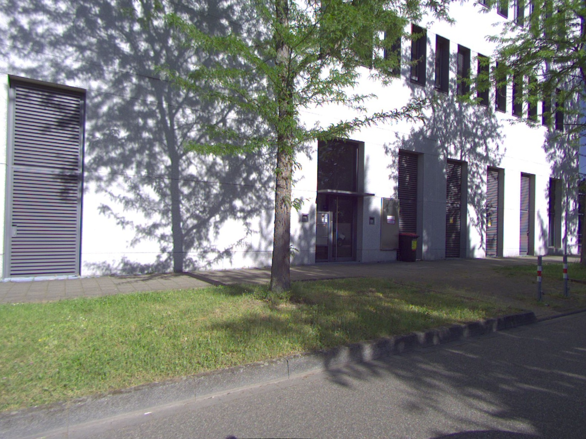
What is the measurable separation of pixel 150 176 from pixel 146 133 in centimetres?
106

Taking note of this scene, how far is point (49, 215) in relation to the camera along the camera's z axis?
27.1 ft

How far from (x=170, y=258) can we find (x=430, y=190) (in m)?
11.0

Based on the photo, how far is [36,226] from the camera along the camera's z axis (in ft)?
26.6

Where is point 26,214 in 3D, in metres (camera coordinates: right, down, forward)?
(-6.13, -0.11, 8.02)

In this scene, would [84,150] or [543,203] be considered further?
[543,203]

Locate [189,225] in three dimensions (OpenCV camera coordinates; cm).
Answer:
(-287, 15, 982)

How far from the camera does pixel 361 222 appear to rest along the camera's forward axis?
43.6 feet

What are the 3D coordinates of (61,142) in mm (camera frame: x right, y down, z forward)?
(-5539, -1770, 8386)

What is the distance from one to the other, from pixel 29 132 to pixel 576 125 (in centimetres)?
1779

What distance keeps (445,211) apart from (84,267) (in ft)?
47.0

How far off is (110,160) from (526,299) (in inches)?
388

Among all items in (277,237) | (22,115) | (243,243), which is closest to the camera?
(277,237)

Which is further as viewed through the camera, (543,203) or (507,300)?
(543,203)

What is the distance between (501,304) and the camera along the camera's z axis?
6748 millimetres

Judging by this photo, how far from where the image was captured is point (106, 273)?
8462 mm

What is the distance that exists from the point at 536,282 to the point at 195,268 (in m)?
9.08

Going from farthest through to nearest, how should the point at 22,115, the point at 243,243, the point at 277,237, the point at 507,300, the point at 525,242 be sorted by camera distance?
the point at 525,242, the point at 243,243, the point at 22,115, the point at 507,300, the point at 277,237

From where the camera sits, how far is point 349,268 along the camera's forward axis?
1070 centimetres

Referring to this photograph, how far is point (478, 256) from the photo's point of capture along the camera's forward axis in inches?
614

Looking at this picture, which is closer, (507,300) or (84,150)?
(507,300)

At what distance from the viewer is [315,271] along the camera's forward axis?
9.76m

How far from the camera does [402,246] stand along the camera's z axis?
14.1 m
